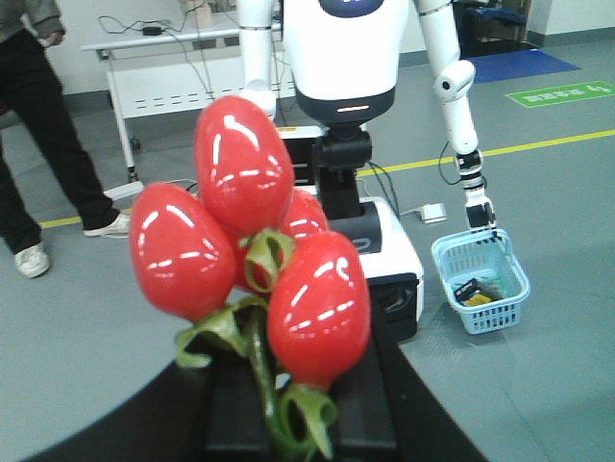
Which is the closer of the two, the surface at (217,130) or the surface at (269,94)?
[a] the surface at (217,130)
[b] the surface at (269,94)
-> a
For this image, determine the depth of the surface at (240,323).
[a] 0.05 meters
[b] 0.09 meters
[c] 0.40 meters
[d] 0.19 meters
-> b
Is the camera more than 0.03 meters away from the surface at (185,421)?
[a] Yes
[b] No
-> a
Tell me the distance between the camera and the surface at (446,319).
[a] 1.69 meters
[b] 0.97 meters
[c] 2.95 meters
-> a
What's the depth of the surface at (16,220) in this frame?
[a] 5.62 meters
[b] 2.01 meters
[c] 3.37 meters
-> b
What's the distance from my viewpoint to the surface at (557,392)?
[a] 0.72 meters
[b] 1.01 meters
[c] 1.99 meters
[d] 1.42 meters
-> d
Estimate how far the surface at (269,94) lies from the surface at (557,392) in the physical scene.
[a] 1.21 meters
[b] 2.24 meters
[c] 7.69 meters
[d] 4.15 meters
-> a
